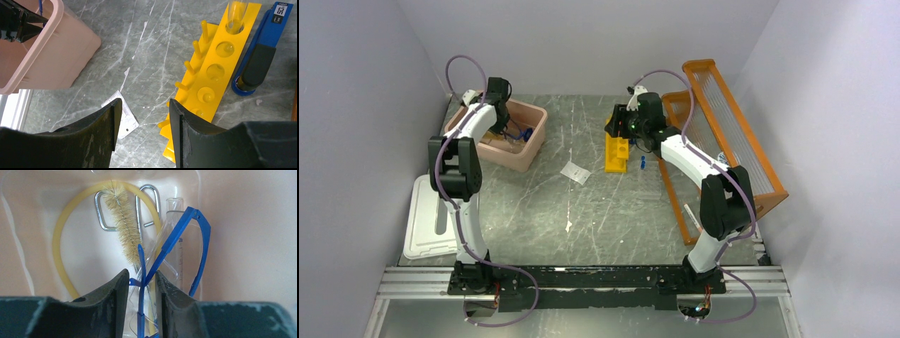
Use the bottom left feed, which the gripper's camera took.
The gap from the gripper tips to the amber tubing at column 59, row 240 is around 11 centimeters.
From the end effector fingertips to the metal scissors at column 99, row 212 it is 9 centimeters.
